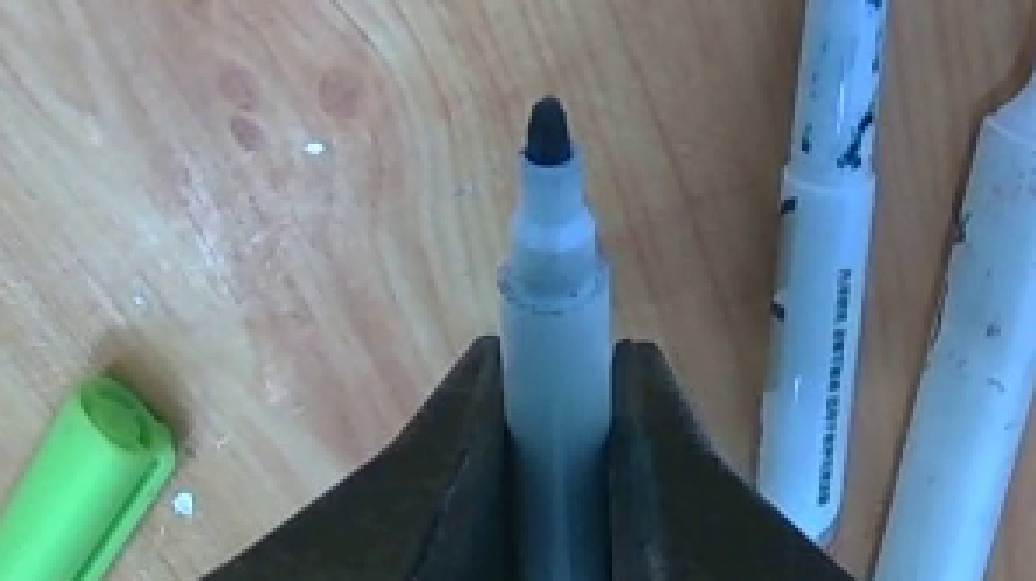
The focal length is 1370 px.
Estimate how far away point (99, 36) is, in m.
0.14
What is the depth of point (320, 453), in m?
0.17
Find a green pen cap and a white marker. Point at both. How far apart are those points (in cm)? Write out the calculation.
Green pen cap: at (103, 460), depth ≈ 15.2 cm
White marker: at (827, 190), depth ≈ 14.4 cm
Difference in the image plane ≈ 8.5 cm
Depth difference = 15.2 - 14.4 = 0.8 cm
Total distance = √(difference in the image plane² + depth difference²) = √(8.5² + 0.8²) = 8.5 cm
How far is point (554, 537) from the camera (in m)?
0.12
